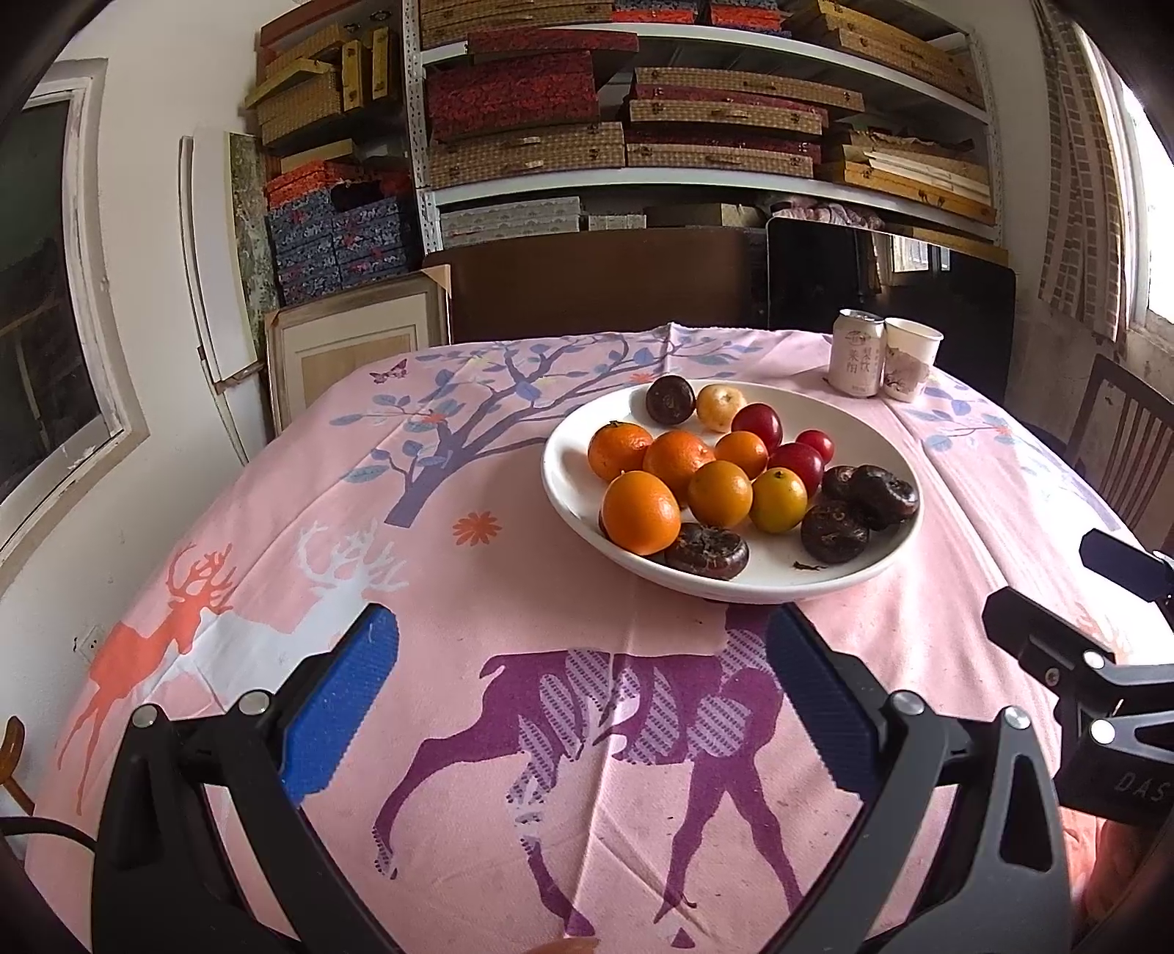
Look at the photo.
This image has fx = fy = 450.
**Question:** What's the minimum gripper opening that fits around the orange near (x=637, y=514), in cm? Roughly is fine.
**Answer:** approximately 4 centimetres

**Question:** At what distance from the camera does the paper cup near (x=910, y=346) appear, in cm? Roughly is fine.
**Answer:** approximately 37 centimetres

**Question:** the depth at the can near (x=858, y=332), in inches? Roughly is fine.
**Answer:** approximately 16 inches

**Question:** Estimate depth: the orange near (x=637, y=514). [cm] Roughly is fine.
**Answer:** approximately 20 centimetres

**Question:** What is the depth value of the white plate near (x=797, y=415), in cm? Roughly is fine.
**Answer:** approximately 35 centimetres

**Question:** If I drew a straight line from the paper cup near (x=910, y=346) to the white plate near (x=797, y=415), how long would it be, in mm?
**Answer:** approximately 192 millimetres

